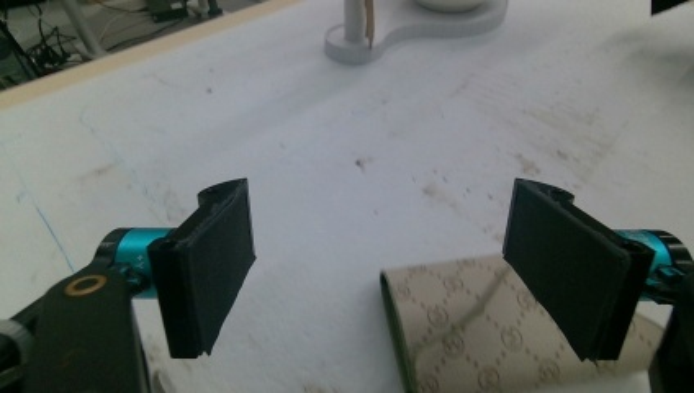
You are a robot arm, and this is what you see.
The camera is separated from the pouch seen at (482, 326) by 14.1 centimeters.
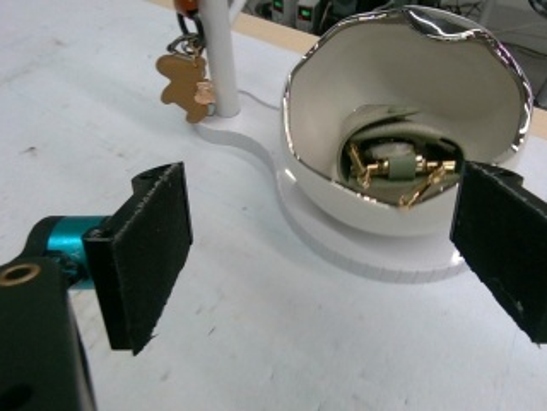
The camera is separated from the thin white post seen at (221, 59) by 27.2 centimeters.
